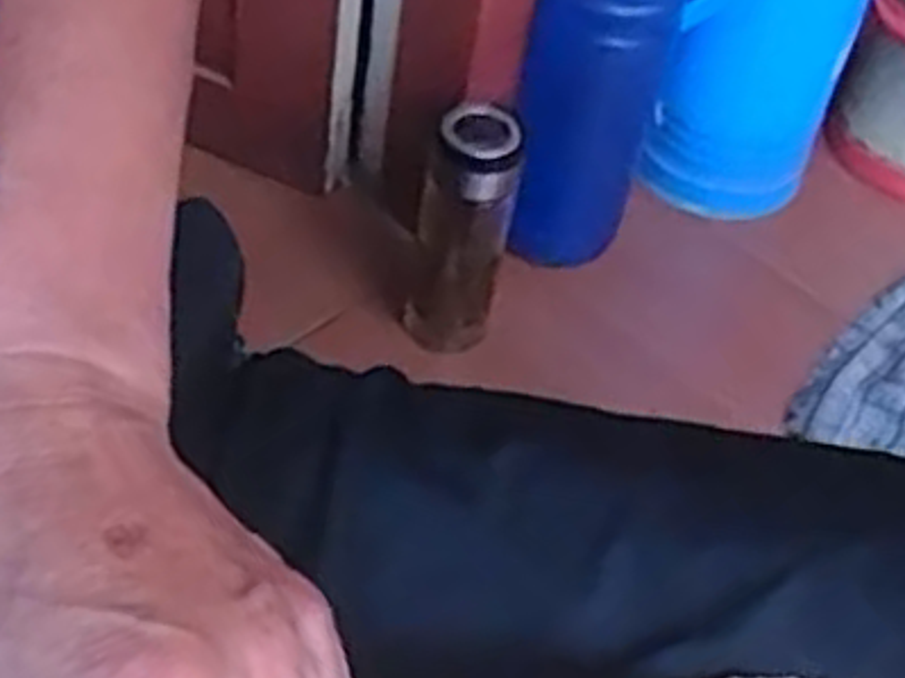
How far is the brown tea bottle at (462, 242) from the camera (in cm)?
97.0
